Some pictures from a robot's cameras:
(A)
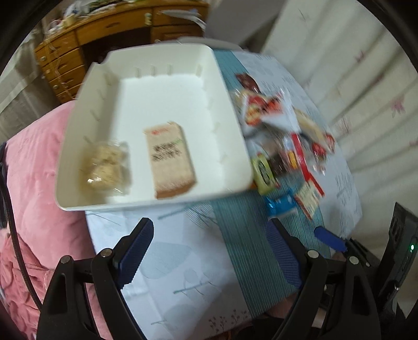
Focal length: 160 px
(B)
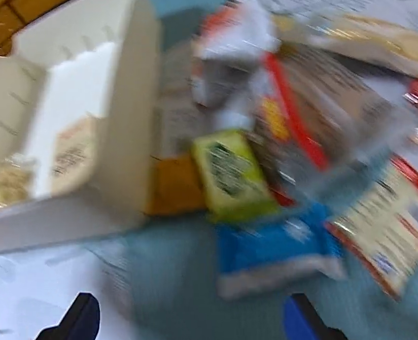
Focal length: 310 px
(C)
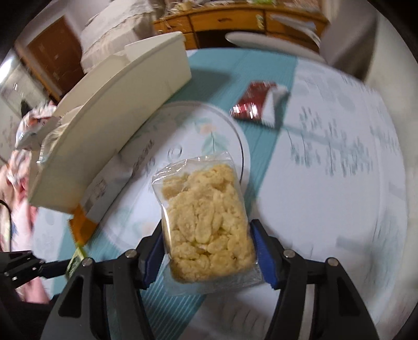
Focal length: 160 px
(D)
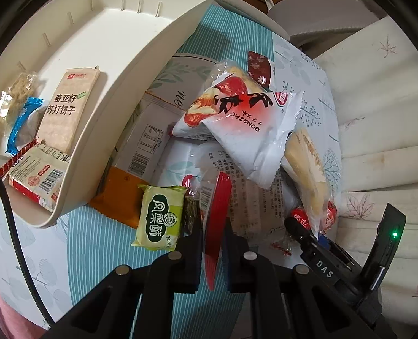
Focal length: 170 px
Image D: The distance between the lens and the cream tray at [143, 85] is 14.1 centimeters.
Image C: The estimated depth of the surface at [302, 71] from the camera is 19.4 centimeters.
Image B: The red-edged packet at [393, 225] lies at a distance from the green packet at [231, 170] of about 12.0 centimeters.
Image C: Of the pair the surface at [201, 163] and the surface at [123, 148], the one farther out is the surface at [123, 148].
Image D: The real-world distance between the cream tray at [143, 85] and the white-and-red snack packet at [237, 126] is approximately 10.1 centimeters.
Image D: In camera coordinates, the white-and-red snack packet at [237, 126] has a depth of 11.7 centimeters.
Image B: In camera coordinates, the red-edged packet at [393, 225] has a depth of 17.6 centimeters.
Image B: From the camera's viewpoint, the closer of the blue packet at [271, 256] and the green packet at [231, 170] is the blue packet.
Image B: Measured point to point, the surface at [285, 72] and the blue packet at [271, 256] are 13.7 centimeters apart.
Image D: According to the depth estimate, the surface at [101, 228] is 14.1 centimeters from the camera.
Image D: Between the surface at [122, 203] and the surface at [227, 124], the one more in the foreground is the surface at [227, 124].
